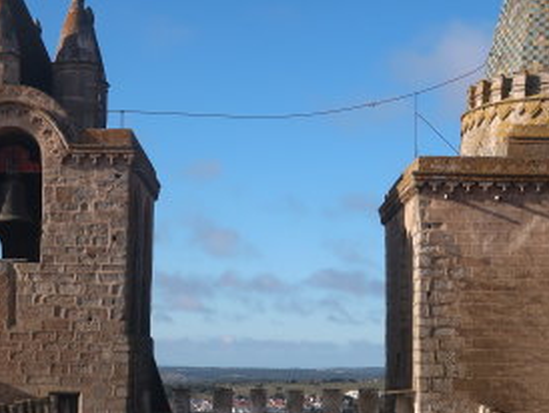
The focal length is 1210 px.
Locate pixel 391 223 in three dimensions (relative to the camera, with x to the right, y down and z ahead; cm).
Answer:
(250, 36, 2585)

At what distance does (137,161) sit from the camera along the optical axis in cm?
2263

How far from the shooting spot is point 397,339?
2479cm

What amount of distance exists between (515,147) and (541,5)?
13.2ft

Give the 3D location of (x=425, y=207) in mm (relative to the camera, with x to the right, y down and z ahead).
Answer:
(2695, 19, 21609)

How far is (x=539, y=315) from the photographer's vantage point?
21.4 m

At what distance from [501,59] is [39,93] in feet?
32.1

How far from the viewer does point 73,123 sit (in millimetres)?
22489

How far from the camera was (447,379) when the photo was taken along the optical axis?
21.2m

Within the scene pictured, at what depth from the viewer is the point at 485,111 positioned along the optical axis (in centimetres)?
2538

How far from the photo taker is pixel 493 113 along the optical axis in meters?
25.1

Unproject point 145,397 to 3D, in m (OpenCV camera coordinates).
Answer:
(-2.49, 3.69, 23.32)

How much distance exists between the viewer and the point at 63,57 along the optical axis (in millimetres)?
23927

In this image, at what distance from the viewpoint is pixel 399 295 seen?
24850 millimetres

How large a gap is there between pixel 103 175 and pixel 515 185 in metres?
7.45

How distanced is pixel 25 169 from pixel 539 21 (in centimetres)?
1097

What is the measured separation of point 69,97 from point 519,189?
8816 millimetres

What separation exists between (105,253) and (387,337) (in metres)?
7.43
